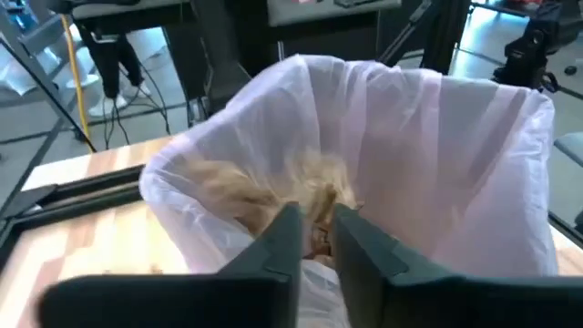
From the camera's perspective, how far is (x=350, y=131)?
11.14 inches

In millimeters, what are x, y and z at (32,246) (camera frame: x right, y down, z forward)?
(-391, 118, 437)

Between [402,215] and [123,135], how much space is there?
237.6 centimetres

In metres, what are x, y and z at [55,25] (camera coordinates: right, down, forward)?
(-1.705, -1.015, 2.086)

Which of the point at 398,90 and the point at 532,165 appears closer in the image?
the point at 532,165

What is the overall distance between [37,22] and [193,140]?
2.630 m

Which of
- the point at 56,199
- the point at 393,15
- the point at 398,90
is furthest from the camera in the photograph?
the point at 393,15

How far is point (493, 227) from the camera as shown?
197mm

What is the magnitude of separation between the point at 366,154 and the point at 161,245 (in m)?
0.313

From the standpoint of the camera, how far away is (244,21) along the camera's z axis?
732 mm

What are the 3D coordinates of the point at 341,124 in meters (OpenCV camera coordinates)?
(0.045, -0.041, 0.281)

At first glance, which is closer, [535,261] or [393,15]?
[535,261]

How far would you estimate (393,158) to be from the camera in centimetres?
28.6

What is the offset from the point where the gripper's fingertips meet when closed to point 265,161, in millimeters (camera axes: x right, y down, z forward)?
(-33, -24, 133)

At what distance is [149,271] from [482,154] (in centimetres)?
40.3

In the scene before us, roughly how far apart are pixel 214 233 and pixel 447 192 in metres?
0.214

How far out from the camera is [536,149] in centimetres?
19.0

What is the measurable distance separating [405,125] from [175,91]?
2.734 m

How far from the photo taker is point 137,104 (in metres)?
2.570

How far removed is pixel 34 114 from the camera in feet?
8.564

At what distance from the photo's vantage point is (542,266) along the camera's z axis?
16.1 centimetres

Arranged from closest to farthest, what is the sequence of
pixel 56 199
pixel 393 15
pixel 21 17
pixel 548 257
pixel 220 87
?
pixel 548 257
pixel 220 87
pixel 56 199
pixel 393 15
pixel 21 17

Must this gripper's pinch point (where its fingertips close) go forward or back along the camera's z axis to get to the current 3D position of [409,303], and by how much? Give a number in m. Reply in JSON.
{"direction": "back", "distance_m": 0.059}

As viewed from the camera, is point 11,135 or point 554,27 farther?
point 11,135

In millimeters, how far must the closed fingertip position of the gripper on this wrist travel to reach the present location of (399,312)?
57

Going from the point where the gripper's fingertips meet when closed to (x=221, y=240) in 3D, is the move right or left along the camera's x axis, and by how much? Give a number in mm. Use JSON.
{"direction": "left", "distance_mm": 46}

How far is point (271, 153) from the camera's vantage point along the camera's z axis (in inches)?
9.74
